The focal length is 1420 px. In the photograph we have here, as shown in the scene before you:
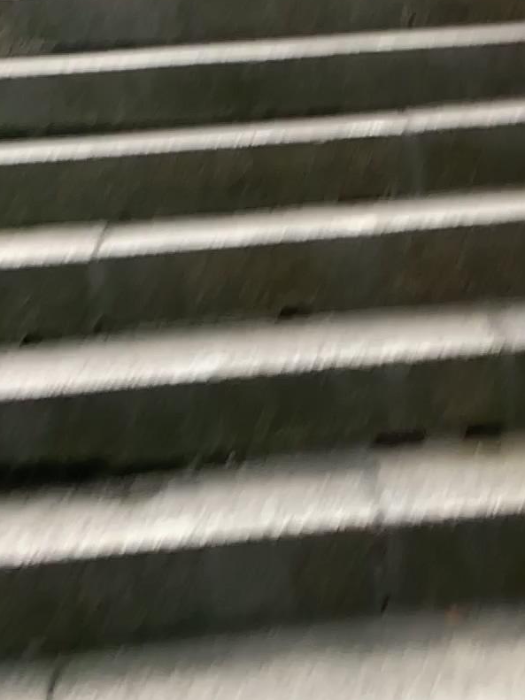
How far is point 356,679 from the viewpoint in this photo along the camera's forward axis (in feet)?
7.07

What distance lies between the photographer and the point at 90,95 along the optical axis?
3423 millimetres

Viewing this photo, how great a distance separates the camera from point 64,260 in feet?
9.82

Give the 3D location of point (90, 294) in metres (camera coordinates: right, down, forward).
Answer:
(-0.35, -0.12, 2.92)

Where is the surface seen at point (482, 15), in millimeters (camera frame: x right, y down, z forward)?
(567, -867, 3584)

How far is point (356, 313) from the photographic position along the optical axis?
2774 millimetres

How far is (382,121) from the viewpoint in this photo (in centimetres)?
323

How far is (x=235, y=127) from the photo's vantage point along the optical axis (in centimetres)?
329

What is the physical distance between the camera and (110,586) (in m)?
2.41

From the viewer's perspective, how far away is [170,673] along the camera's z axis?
7.27 ft

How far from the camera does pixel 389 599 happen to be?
2393mm
